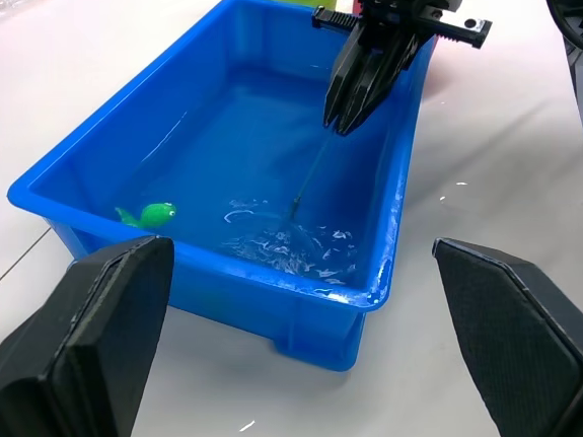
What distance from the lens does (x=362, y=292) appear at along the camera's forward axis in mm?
177

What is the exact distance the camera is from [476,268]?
82 millimetres

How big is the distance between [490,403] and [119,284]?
73mm

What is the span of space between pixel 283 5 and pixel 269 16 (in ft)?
0.057

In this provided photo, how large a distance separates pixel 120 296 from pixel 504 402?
71mm

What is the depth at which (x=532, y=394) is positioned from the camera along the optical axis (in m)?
0.064

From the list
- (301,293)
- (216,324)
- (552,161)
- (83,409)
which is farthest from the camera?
(552,161)

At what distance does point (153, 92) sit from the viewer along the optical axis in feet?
0.934

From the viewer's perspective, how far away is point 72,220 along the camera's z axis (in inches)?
7.73

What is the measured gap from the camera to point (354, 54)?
245 mm

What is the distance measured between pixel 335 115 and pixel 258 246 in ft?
0.317

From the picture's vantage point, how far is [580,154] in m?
0.363

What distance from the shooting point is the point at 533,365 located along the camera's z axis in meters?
0.064

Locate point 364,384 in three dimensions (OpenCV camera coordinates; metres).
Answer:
(0.041, 0.095, 0.224)

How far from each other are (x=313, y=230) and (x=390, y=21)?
13.7 centimetres

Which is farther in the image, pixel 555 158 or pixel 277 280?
pixel 555 158

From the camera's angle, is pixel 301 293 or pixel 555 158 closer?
pixel 301 293

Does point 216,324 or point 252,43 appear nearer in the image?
point 216,324

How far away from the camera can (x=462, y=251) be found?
8.8 cm

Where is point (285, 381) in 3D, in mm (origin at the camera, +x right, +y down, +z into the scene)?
(-4, 93, 225)

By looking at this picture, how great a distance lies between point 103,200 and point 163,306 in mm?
201

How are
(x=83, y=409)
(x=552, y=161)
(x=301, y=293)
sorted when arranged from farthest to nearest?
1. (x=552, y=161)
2. (x=301, y=293)
3. (x=83, y=409)

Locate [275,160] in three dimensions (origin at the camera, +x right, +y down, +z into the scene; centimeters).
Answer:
(-1.3, -4.5, 31.5)
